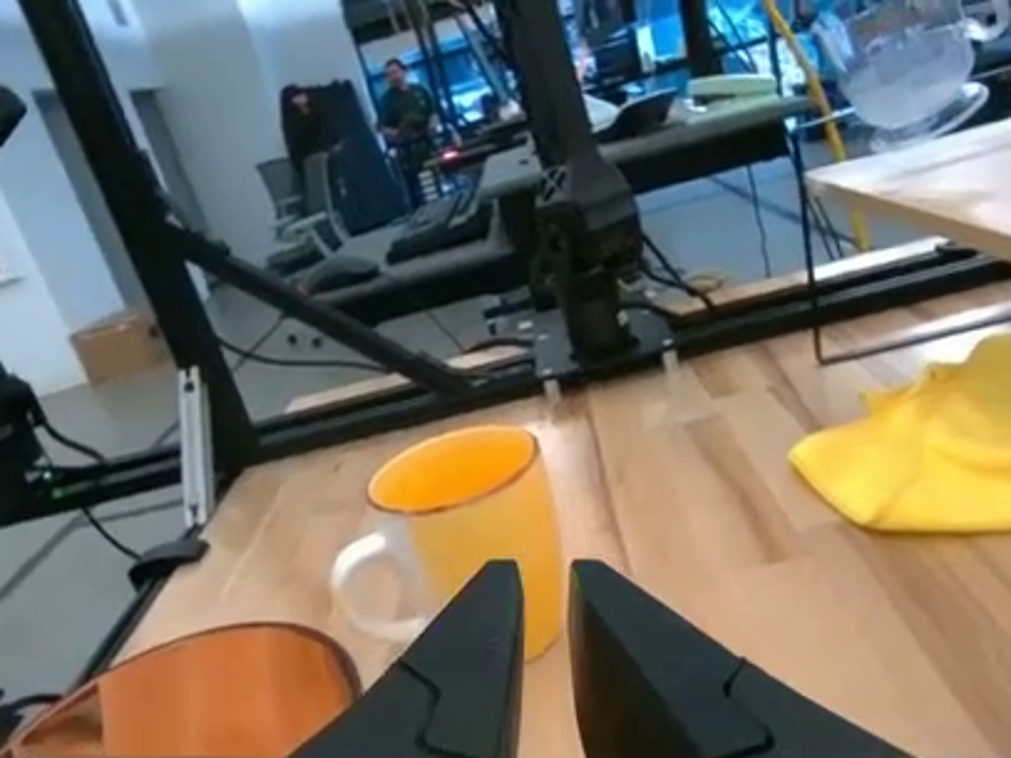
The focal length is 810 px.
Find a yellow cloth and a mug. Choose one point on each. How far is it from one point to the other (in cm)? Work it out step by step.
Yellow cloth: at (977, 448), depth: about 43.6 cm
Mug: at (475, 518), depth: about 35.6 cm
Difference across the image: about 27.4 cm
Depth difference = 43.6 - 35.6 = 8.0 cm
Straight-line distance = sqrt(difference across the image^2 + depth difference^2) = sqrt(27.4^2 + 8.0^2) = 28.5 cm
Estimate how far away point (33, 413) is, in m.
0.805
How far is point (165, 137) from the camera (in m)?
4.859
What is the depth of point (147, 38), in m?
4.666
